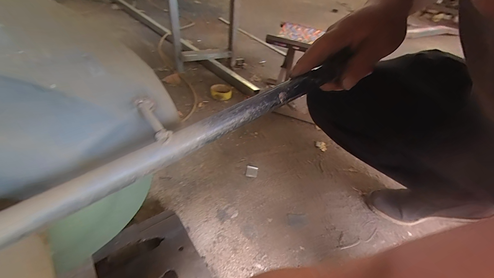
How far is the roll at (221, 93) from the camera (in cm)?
95.3
